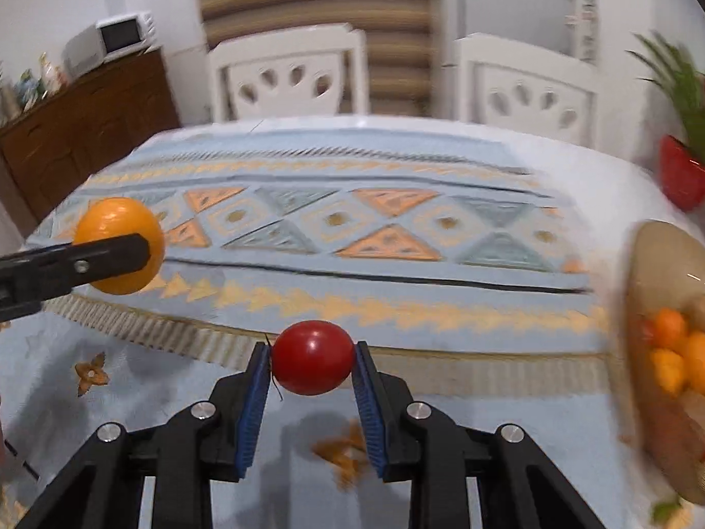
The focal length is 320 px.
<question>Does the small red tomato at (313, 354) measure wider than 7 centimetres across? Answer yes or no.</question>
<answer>No</answer>
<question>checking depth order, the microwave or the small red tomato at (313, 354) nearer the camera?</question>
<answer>I'd say the small red tomato.</answer>
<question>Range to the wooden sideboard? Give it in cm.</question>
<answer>Approximately 122.6 centimetres.</answer>
